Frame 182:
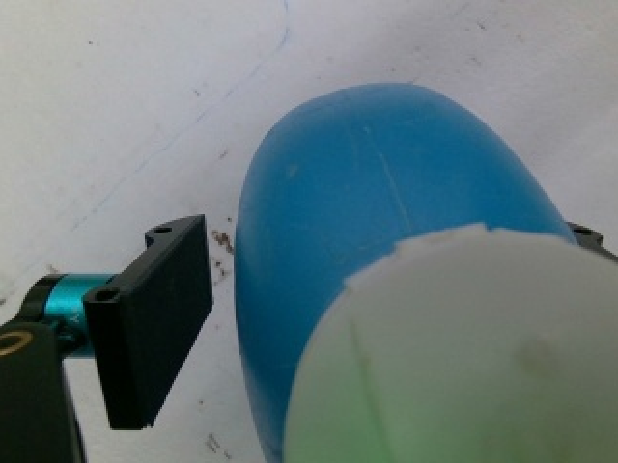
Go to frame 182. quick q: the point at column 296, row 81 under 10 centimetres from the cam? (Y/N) N.
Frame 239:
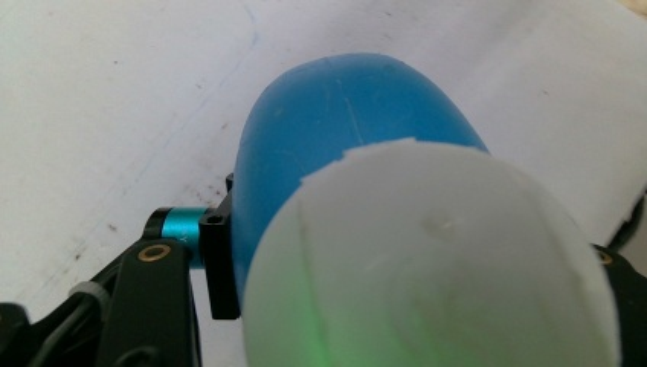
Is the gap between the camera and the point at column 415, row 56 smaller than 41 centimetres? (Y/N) Y.
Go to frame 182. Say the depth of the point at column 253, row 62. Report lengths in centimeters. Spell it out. Twenty-four centimetres.
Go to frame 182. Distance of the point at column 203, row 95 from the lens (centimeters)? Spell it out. Twenty-four centimetres.
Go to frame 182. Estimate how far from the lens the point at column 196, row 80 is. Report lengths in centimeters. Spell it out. Twenty-four centimetres.
